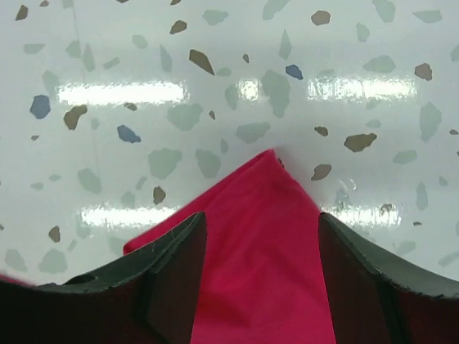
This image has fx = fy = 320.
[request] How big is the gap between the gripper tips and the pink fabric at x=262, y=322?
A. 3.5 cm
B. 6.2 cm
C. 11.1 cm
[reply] C.
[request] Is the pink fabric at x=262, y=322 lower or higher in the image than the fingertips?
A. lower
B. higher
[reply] A.
